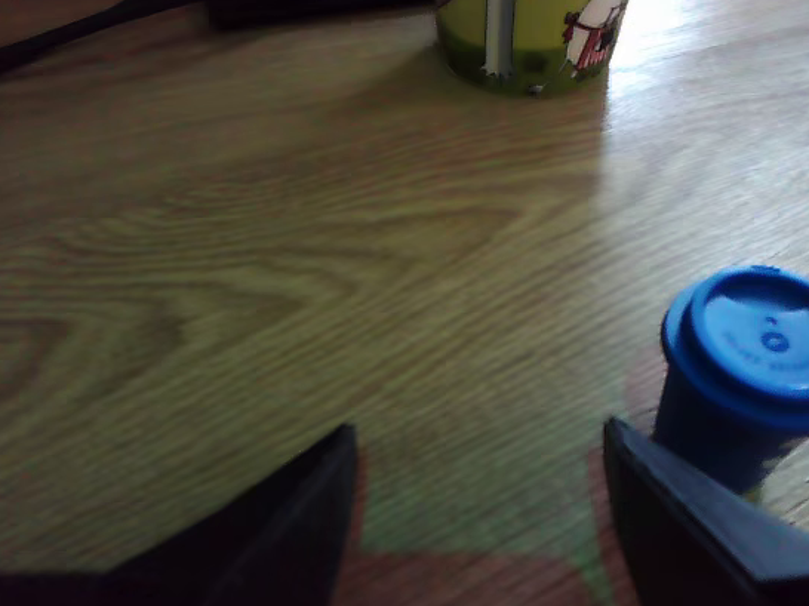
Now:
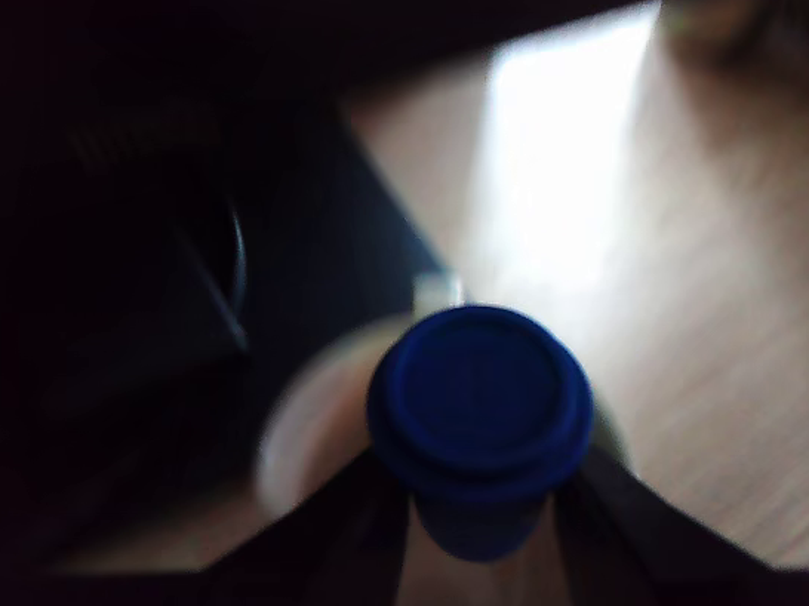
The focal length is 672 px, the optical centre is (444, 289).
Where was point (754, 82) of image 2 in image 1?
out of view
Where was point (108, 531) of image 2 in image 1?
[299, 15]
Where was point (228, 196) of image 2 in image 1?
out of view
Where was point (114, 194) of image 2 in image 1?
out of view
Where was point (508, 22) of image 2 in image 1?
out of view
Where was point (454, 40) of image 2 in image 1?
out of view
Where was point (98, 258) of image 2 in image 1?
out of view
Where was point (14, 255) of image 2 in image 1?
out of view
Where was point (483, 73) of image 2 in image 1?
out of view
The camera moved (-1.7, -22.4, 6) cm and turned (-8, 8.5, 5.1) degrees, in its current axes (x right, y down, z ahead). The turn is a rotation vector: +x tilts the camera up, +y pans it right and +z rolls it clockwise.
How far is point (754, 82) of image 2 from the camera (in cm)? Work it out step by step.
Same point in image 1: out of view, so can't triangulate
Estimated depth ≈ 37.5 cm
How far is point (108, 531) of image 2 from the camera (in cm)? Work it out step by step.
Same point in image 1: (299, 15)
Lens distortion: small
Without the rotation = (299, 15) rotated by (8, -8.5, -5.1) degrees = (144, -98)
Disparity in y = -98 - 531 = -629 px
Pixels from centre = -98 - 289 = -387 px
Depth = (focal length · move down - pixels from centre · move ahead) / disparity = (672 · (-22.4) - (-387) · 6) / (-629) = (-15052.8 - (-2322)) / (-629) = -12730.8 / (-629) = 20.2 cm
